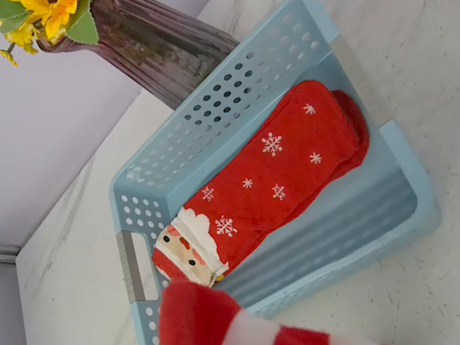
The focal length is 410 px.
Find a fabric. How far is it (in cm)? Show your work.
Position in the image: (311, 142)
Edge pixels: (230, 161), (293, 219)
Size in pixels = √((293 − 230)² + (219 − 161)²) = 86 px
True size ≈ 8.4 cm
Distance from the camera = focal length × true size / size in pixels = 410 × 8.4 / 86 = 40.0 cm
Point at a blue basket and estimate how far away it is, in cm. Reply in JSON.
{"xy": [372, 209], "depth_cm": 35.6}
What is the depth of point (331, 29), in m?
0.32
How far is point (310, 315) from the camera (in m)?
0.38
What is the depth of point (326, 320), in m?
0.37
